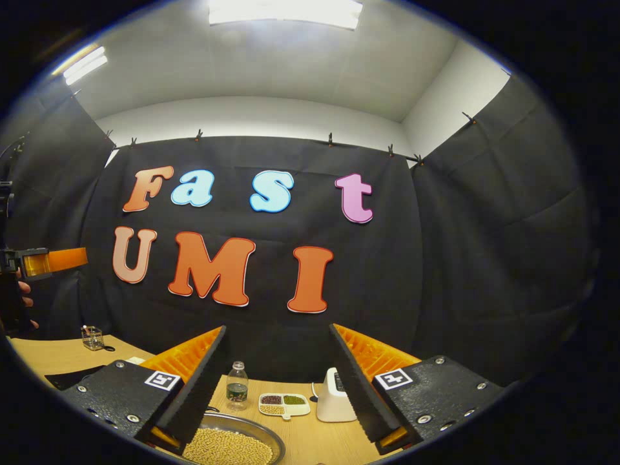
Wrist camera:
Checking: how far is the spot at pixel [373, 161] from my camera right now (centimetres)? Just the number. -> 95.1
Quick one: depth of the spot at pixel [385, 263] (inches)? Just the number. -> 32.2
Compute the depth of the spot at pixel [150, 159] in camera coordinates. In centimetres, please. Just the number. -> 77.3
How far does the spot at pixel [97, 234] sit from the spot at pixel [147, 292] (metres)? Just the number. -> 0.402
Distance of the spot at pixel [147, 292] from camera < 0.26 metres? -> no
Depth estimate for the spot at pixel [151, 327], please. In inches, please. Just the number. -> 25.0
